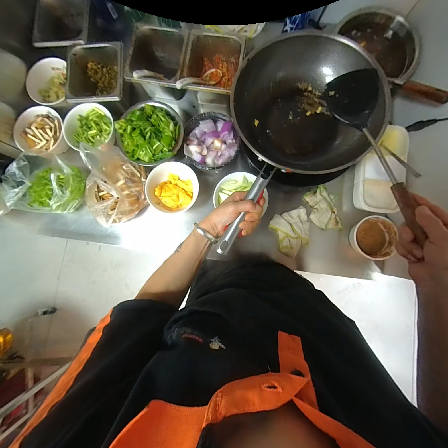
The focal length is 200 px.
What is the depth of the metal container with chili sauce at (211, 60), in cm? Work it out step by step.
Edge pixels: (184, 56), (240, 64)
Real size ≈ 16.1 cm
Apparent size = sqrt((240 - 184)^2 + (64 - 56)^2) = 57 px
Depth = focal length * real size / apparent size = 200 * 16.1 / 57 = 56.5 cm
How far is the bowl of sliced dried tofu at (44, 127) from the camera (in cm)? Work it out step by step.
Edge pixels: (13, 130), (62, 130)
Real size ≈ 15.0 cm
Apparent size = 62 - 13 = 49 px
Depth = focal length * real size / apparent size = 200 * 15.0 / 49 = 61.2 cm
